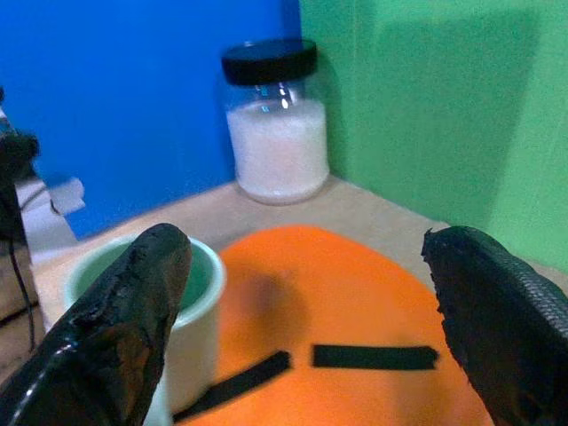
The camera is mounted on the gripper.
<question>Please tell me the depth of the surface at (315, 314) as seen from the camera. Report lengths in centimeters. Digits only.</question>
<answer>26.8</answer>
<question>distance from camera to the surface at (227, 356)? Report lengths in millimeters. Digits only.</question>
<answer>246</answer>
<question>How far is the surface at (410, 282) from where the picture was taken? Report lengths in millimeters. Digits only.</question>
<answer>272</answer>
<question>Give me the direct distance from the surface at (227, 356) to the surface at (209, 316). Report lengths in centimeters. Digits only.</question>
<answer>7.2</answer>
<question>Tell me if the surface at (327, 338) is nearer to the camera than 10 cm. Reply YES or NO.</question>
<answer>NO</answer>
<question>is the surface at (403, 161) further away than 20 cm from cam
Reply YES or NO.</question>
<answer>YES</answer>
